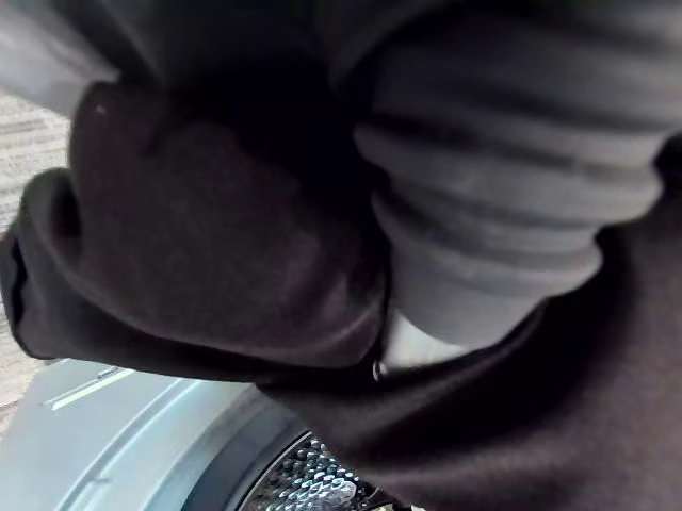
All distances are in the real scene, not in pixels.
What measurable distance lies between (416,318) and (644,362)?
4.3 centimetres

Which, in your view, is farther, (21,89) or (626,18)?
(21,89)

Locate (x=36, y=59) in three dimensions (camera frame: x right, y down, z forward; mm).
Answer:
(-59, -39, 60)

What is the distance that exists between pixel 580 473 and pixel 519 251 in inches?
2.03

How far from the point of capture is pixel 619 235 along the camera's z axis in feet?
0.20

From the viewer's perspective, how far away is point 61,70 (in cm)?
6.2

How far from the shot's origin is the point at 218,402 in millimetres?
219

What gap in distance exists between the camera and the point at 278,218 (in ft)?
0.20

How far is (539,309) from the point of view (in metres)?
0.07

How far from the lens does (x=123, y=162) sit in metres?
0.07

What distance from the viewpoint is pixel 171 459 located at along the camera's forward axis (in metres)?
0.21

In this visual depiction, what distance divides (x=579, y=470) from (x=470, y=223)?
2.31 inches

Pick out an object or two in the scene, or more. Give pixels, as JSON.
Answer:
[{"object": "cloth", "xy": [213, 245]}, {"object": "perforated drum", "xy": [309, 489]}]

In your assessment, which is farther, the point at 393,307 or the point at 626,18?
the point at 393,307

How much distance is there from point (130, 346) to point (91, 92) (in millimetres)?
61

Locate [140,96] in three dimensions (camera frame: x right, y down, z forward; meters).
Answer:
(-0.039, -0.032, 0.060)

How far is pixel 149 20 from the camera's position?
51 mm
